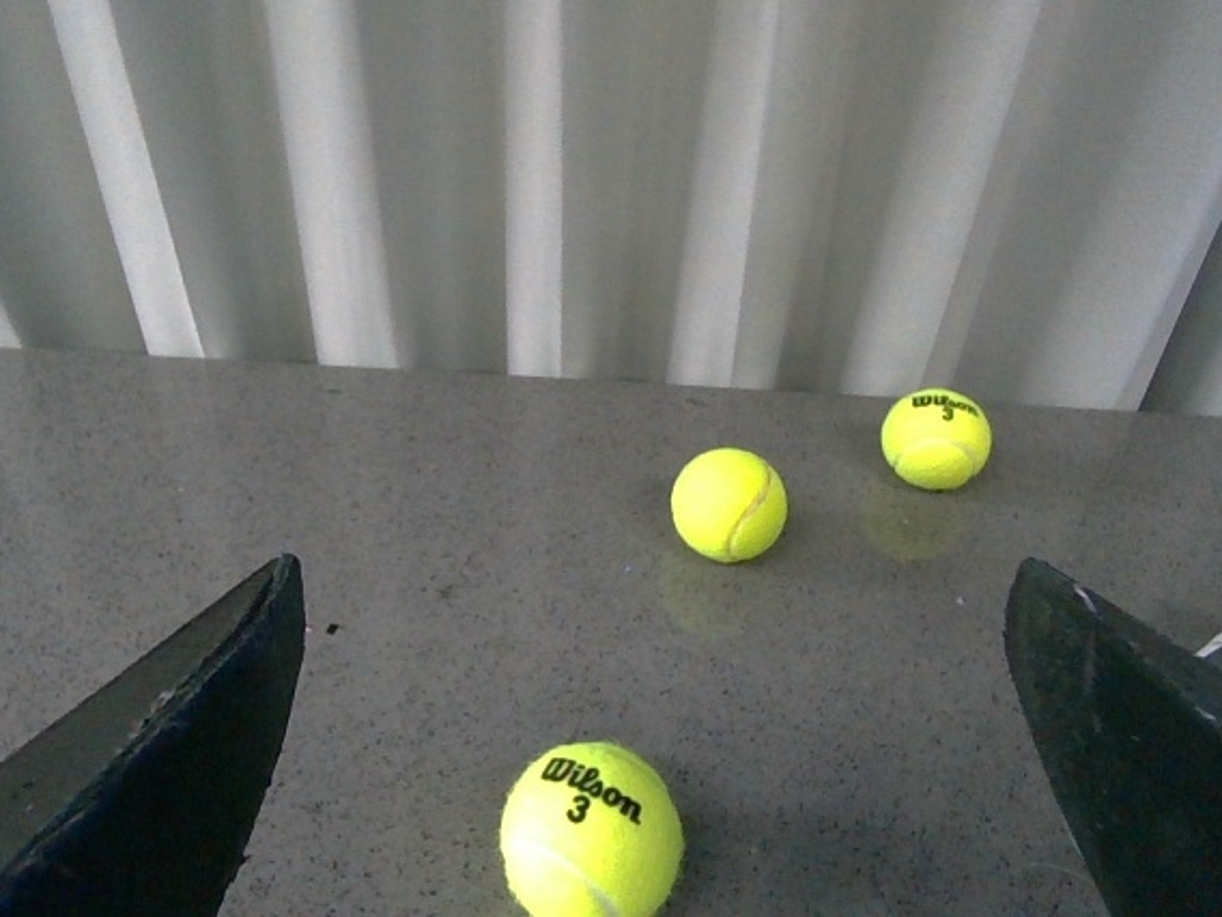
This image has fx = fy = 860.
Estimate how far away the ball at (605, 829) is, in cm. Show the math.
True size ≈ 6.5 cm
Edge pixels: (502, 829), (680, 829)
Size in pixels = 680 - 502 = 178 px
Distance = focal length · true size / size in pixels = 860 · 6.5 / 178 = 31.4 cm
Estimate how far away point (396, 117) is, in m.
0.595
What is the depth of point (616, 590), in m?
0.483
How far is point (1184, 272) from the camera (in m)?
0.613
